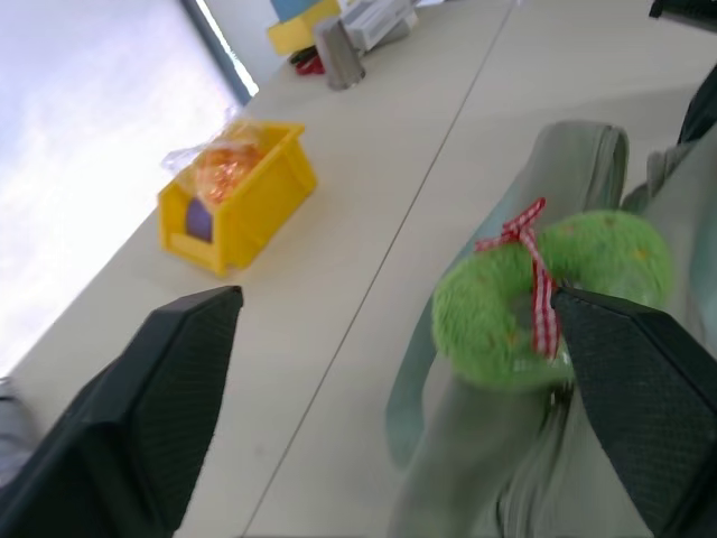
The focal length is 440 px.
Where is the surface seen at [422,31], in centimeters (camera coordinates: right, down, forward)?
(9.9, -36.7, 67.9)

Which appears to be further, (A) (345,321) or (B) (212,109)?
(B) (212,109)

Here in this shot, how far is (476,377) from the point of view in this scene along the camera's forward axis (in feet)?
0.46

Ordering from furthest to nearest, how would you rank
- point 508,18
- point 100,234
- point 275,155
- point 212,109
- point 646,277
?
point 212,109, point 100,234, point 508,18, point 275,155, point 646,277

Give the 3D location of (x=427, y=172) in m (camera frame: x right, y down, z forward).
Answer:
(0.071, -0.101, 0.459)

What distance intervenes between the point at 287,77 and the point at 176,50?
261 millimetres

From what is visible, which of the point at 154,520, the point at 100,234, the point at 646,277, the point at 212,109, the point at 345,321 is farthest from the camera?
the point at 212,109

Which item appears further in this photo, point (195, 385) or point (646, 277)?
point (646, 277)

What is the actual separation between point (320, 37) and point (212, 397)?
0.62 meters

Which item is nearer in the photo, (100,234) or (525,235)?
(525,235)

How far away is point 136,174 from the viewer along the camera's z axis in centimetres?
79.4

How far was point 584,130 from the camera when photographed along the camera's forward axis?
22.6cm

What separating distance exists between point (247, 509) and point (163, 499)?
0.890ft

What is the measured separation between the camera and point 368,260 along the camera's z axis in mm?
408

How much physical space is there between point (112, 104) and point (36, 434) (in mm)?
564

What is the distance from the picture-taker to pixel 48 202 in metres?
0.68

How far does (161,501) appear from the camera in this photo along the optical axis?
0.214ft

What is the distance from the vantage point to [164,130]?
2.726ft

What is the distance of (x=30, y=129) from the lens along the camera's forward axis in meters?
0.65

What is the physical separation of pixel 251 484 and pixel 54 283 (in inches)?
22.67

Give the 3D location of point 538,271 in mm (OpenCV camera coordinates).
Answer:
(58, 1, 142)

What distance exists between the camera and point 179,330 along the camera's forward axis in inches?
2.81

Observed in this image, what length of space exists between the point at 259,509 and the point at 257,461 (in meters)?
0.03
